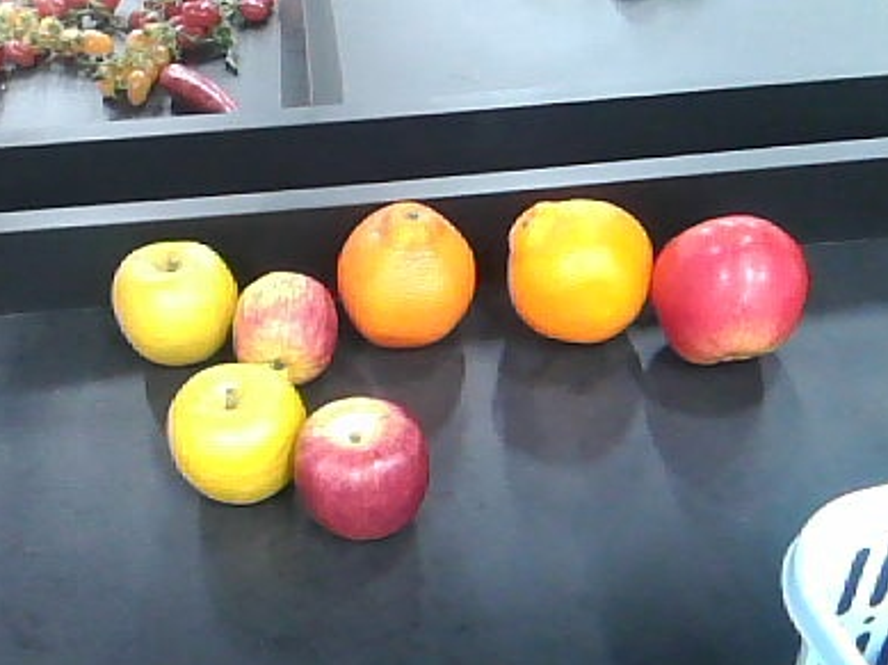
- Before I do anything, I need to know how wide the yellow apple seen at <174, 293> is. Answer in inches. Roughly is fine.
= 3
- What distance separates the yellow apple seen at <174, 293> from the camera (inches)? Roughly is fine.
= 28
